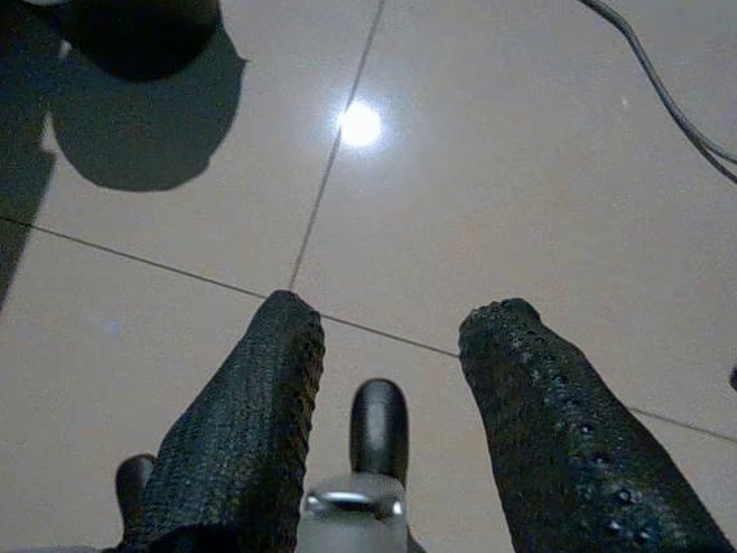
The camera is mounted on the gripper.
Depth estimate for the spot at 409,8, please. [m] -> 0.713
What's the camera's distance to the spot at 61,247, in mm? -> 714
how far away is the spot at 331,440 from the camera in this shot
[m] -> 0.670
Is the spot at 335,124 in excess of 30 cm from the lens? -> Yes
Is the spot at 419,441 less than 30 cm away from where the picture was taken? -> No
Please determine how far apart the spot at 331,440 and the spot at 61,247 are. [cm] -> 45.5
